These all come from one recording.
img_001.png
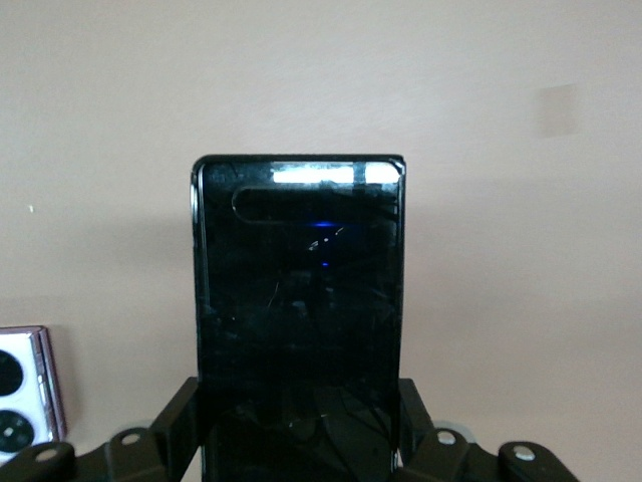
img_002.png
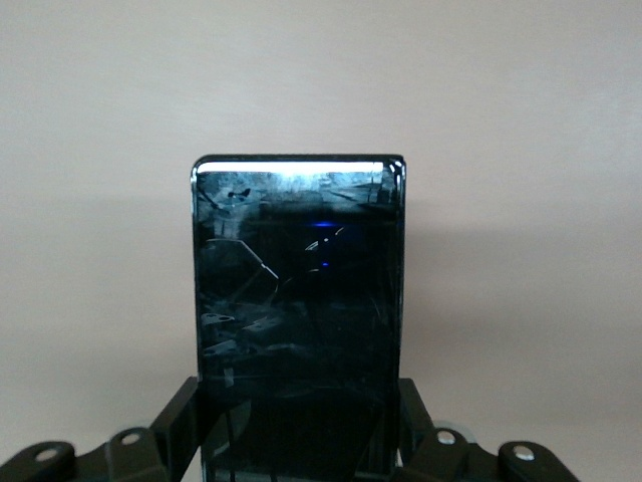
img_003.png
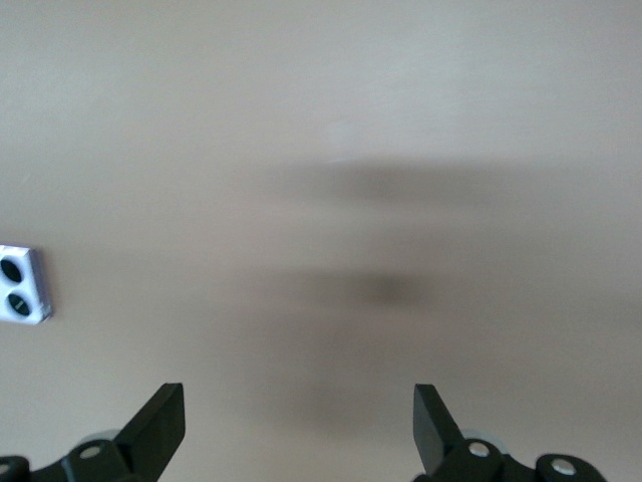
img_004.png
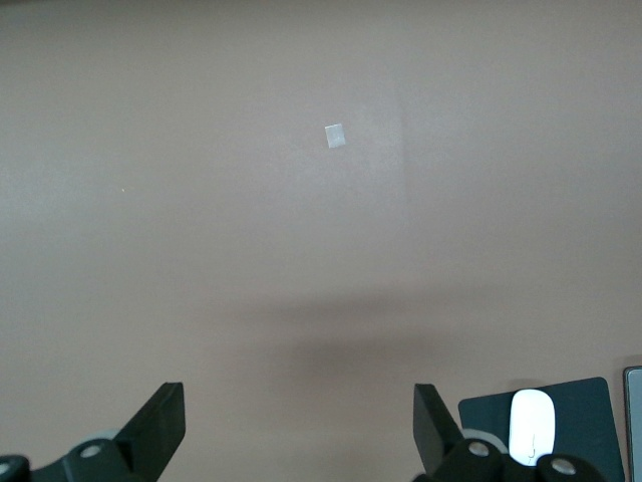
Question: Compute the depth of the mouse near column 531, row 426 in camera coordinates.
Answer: 538 mm

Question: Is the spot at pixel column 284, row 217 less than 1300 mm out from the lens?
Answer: yep

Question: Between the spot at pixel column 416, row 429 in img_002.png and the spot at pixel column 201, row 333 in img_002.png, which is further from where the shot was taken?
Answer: the spot at pixel column 201, row 333 in img_002.png

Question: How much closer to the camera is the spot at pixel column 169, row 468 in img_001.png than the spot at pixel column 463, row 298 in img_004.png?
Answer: 433 mm

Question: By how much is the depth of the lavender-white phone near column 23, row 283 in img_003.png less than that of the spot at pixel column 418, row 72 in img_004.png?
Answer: 110 mm

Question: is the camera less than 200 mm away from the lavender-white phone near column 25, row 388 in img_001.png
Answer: nope

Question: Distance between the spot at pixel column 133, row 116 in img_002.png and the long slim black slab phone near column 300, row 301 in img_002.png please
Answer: 186 mm

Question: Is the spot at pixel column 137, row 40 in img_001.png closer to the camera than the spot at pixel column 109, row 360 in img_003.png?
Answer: yep

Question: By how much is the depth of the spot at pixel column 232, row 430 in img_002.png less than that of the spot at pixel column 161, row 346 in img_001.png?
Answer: 109 mm

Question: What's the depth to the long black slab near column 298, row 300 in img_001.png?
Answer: 131 mm

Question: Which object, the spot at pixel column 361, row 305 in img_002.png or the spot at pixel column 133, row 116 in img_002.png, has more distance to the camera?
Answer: the spot at pixel column 133, row 116 in img_002.png

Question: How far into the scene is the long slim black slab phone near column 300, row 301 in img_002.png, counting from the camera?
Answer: 139 mm

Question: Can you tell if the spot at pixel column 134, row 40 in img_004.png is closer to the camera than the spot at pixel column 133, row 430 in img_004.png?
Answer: nope

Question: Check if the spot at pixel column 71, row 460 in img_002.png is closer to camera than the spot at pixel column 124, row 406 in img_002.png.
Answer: yep

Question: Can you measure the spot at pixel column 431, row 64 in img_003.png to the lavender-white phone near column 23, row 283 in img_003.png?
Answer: 461 mm

